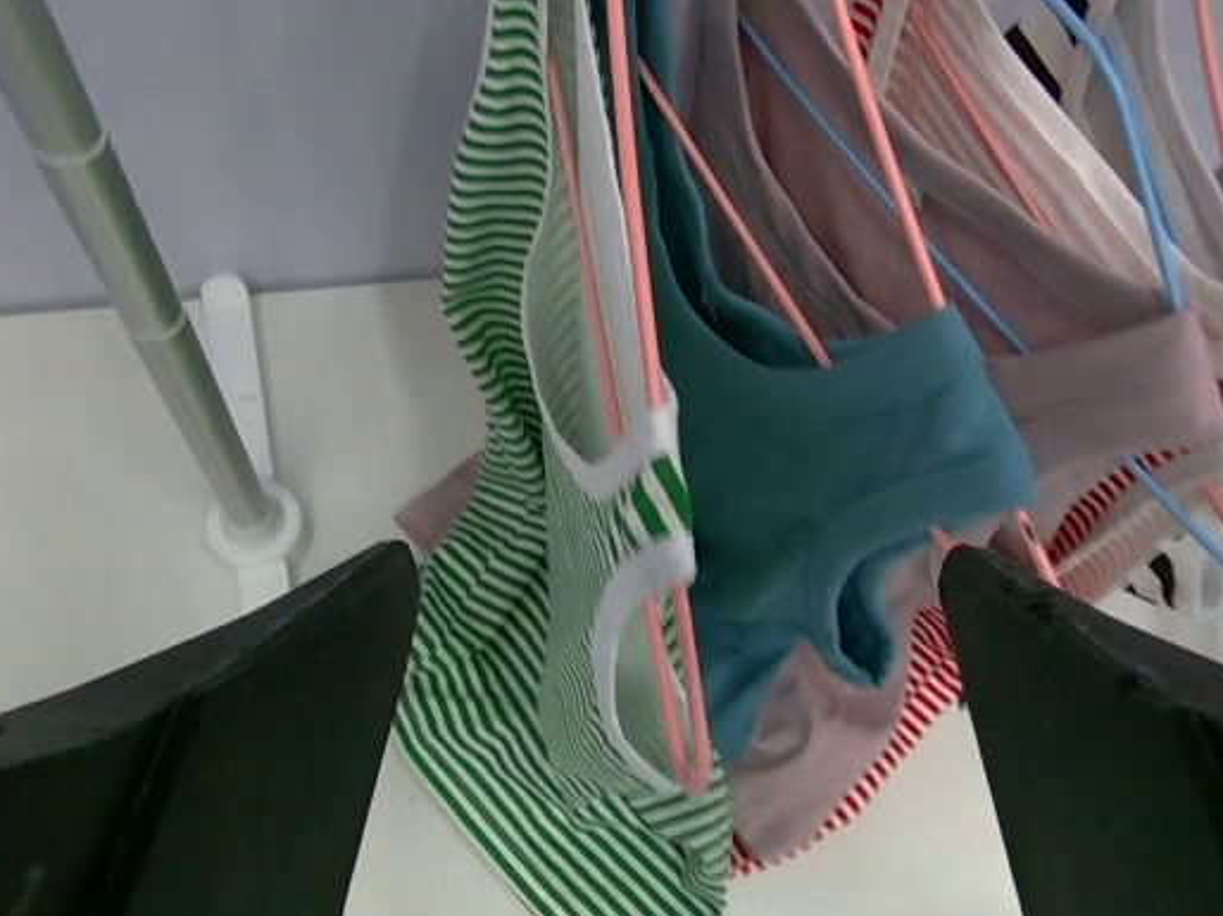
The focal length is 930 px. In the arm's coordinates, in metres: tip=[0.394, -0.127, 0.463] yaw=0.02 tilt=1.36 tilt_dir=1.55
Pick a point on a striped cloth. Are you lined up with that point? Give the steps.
Striped cloth: pixel (612, 862)
Where the gripper would land if it went straight down: (534, 828)
Error right in the image ≈ 0.045 m
Error up in the image ≈ -0.017 m
Image right, in the arm's axes = (cos(yaw), sin(yaw)) = (cos(0.02), sin(0.02)) = (1.000, 0.020)
Image up, in the arm's axes = (-sin(yaw), cos(yaw)) = (-0.020, 1.000)
Move = error right × image right + error up × image up = 0.045 × (1.000, 0.020) + (-0.017) × (-0.020, 1.000) = (0.045, -0.016) m
New position = tip + move = (0.394, -0.127) + (0.045, -0.016) = (0.439, -0.143) m
Distance to move = √(0.045² + (-0.016)²) = 0.048 m
Lined up (within 0.02 m)? 0.048 ≥ 0.02, so no
